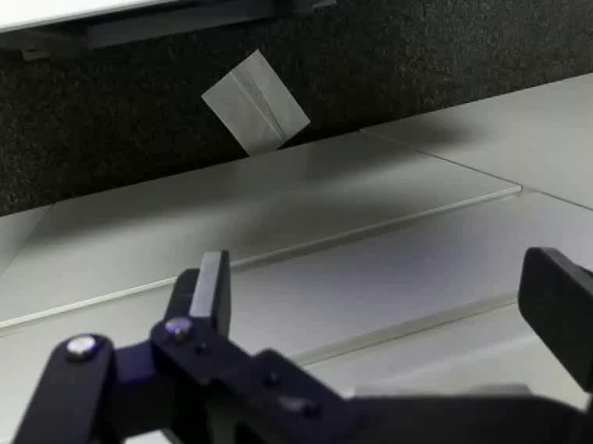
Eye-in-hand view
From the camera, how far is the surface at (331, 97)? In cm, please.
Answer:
The surface at (331, 97) sits about 115.2 cm away.
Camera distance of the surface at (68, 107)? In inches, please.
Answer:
Close to 42.1 in.
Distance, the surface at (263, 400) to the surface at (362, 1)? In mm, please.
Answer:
I get 1142 mm.
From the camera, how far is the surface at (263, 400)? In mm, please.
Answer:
88 mm.
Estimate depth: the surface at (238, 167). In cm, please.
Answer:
Somewhere near 104.3 cm.
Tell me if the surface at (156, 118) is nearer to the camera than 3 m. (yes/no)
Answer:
Yes
